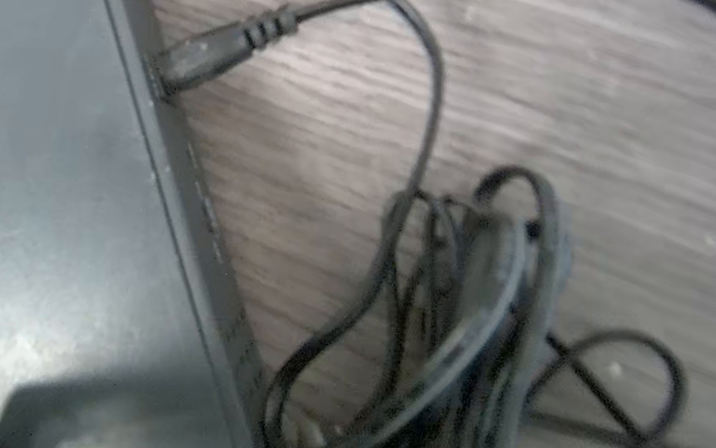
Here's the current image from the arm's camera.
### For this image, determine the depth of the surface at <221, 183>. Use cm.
11.4 cm from the camera.

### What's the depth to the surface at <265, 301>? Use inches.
Somewhere near 4.6 in.

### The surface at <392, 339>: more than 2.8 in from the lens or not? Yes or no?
yes

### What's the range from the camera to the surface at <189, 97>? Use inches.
Depth: 4.4 in.

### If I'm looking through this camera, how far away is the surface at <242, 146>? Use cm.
The surface at <242, 146> sits about 11.4 cm away.

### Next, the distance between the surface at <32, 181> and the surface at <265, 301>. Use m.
Approximately 0.051 m.

